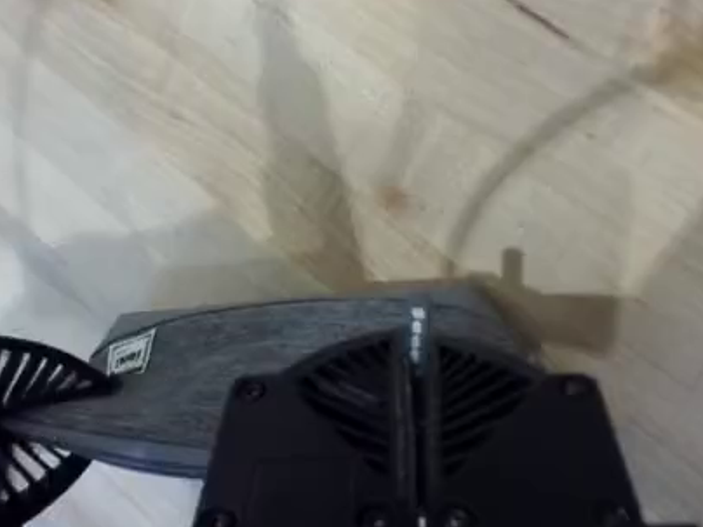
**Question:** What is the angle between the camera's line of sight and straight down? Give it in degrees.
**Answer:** 32 deg.

